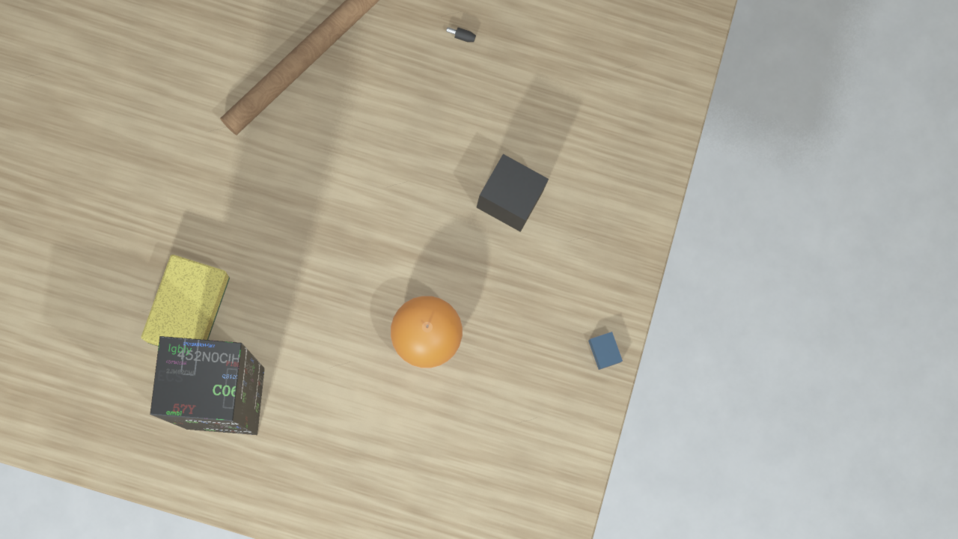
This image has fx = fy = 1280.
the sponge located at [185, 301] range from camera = 4.3 ft
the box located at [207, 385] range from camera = 3.7 ft
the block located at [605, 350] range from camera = 4.4 ft
